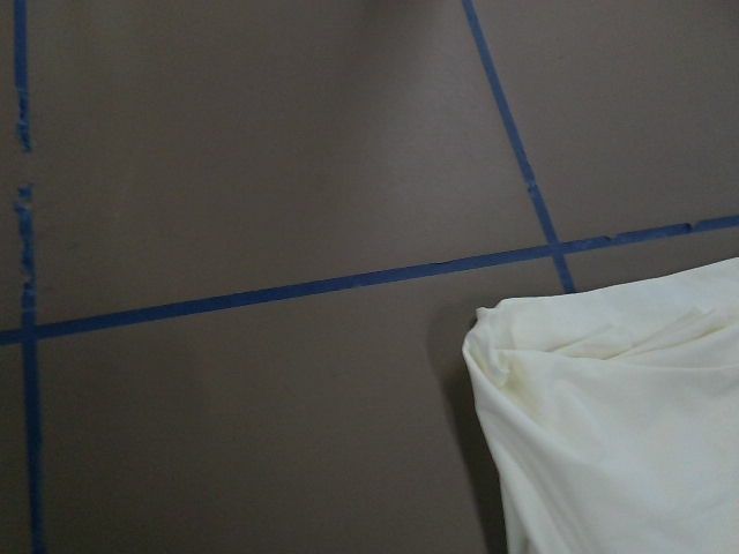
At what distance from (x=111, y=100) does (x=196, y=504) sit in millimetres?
321

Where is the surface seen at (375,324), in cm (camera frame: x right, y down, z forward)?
(0.4, 3.3, 40.1)

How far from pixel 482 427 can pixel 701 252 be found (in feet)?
0.819

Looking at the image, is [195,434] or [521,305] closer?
[195,434]

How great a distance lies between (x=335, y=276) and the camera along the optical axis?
40.9cm

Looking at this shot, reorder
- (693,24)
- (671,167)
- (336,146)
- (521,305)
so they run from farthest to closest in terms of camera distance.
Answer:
(693,24)
(671,167)
(336,146)
(521,305)

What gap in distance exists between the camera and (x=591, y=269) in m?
0.438

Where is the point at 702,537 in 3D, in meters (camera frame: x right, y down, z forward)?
(0.236, 0.183, 0.379)

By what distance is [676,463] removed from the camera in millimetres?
395

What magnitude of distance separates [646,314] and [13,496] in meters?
0.468

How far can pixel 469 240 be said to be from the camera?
43.2cm

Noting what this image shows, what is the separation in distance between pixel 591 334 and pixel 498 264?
0.088 m

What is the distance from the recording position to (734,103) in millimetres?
516

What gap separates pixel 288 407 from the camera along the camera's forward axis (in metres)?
0.375

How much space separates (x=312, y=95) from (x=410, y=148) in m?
0.096

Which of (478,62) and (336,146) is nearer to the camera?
(336,146)

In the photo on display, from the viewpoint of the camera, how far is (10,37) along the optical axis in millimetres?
445

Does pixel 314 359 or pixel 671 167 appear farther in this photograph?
pixel 671 167

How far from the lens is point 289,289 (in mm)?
403

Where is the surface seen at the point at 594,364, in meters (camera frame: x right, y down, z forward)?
(0.170, 0.064, 0.408)

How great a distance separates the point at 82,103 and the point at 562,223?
405mm

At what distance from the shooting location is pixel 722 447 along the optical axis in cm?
40.3

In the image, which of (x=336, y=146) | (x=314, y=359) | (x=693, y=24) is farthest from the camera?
(x=693, y=24)
